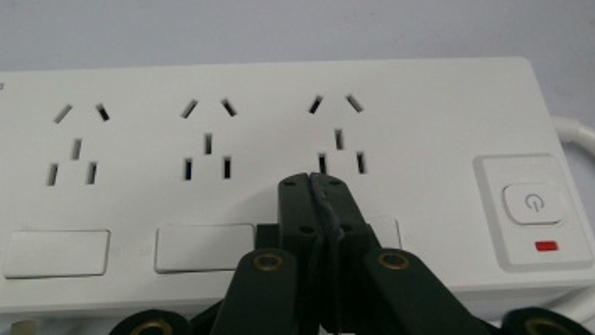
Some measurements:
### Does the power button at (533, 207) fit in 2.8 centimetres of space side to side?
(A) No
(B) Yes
(B) Yes

